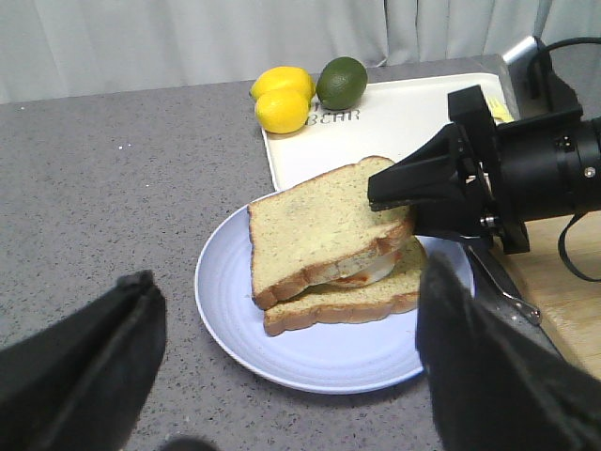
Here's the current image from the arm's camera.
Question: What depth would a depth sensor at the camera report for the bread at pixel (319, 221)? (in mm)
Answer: 366

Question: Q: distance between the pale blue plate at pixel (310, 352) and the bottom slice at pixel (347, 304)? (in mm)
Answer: 45

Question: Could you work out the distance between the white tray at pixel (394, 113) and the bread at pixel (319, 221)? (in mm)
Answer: 337

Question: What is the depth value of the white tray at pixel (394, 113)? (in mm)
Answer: 649

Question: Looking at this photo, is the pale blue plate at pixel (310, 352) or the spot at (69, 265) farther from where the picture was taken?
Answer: spot at (69, 265)

